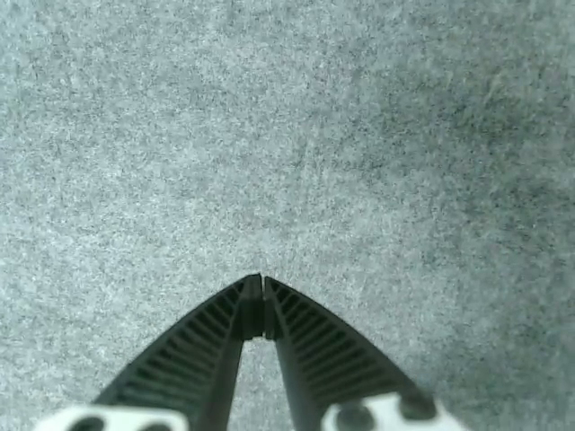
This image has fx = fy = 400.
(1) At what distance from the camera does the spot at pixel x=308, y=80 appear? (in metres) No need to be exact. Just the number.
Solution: 0.23
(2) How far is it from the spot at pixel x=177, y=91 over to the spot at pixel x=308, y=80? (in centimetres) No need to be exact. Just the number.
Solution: 7
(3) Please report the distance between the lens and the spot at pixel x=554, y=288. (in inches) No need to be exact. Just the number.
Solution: 9
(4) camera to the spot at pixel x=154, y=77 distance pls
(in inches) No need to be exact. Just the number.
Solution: 9
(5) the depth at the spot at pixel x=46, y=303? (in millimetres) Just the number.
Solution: 260
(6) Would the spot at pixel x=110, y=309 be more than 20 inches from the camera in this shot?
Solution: no
